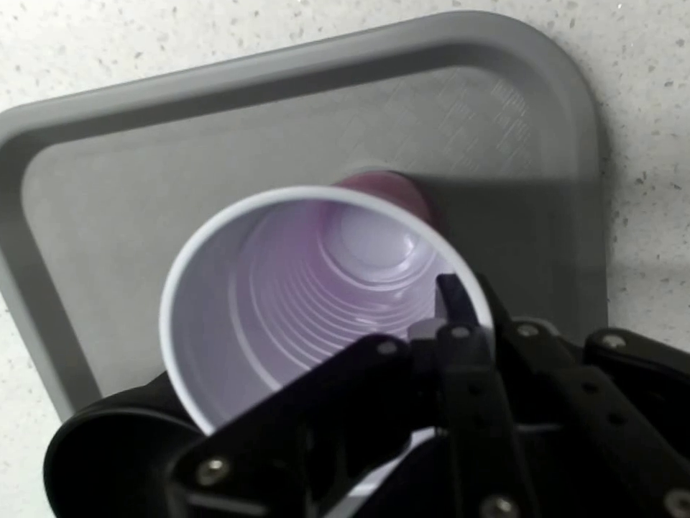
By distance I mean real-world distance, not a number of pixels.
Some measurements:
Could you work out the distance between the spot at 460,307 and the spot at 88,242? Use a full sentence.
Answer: The estimated distance from the spot at 88,242 to the spot at 460,307 is 22.6 cm.
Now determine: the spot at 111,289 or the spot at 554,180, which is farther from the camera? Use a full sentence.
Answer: For the spot at 111,289 versus the spot at 554,180, the deeper object is the spot at 111,289.
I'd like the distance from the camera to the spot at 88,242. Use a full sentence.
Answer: The distance from the camera to the spot at 88,242 is 28.7 cm.
